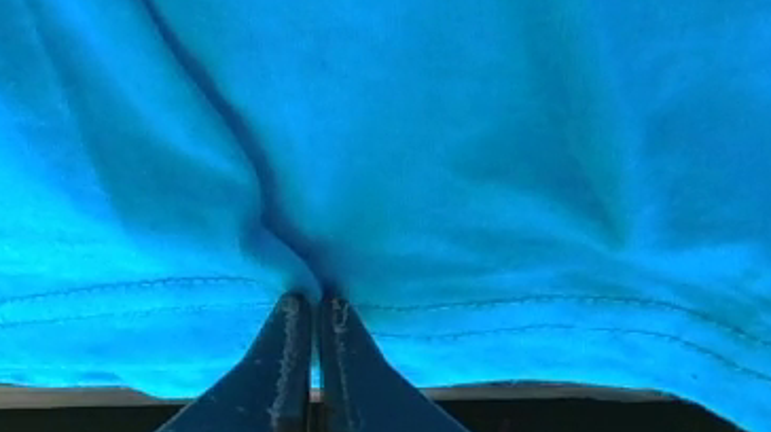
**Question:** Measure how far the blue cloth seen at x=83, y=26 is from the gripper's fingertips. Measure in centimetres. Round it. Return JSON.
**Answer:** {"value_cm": 6}

